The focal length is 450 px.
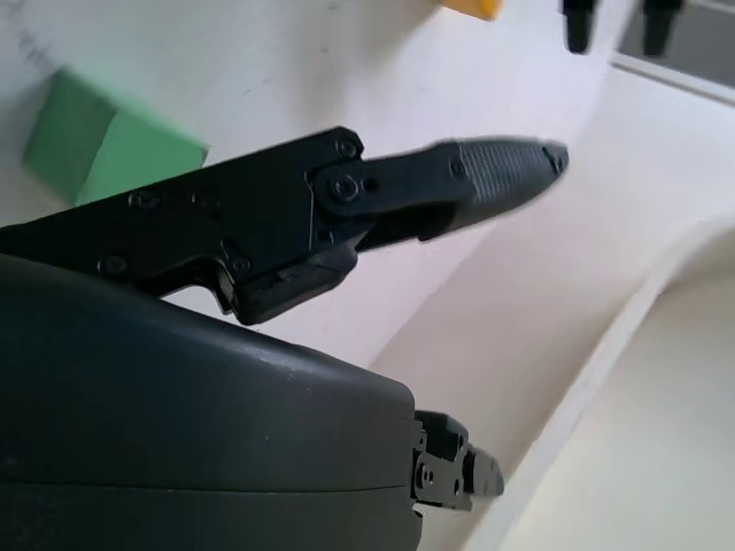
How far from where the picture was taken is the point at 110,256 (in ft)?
0.238

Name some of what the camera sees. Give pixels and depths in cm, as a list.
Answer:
- green block [98, 149]: 16.9 cm

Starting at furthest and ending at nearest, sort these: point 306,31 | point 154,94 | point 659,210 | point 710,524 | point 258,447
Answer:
point 659,210 → point 710,524 → point 306,31 → point 154,94 → point 258,447

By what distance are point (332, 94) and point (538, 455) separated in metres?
0.559

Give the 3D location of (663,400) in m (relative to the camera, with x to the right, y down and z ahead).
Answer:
(0.480, 0.207, 0.750)

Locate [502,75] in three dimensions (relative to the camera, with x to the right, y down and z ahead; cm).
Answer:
(14.8, -23.8, 53.1)

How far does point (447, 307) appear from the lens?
830 mm

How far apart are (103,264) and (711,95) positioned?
1291 mm

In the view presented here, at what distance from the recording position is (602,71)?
2.913 ft

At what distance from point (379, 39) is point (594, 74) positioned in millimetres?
693

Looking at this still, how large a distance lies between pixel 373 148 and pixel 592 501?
64.5cm

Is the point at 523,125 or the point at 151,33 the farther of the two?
the point at 523,125

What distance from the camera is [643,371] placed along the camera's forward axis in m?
0.771

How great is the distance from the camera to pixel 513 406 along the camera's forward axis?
77.0cm

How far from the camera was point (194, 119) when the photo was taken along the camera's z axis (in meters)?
0.247

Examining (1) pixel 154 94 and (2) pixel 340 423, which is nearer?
(2) pixel 340 423

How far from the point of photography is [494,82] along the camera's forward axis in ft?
1.718

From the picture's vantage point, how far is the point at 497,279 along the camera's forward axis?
0.854 m
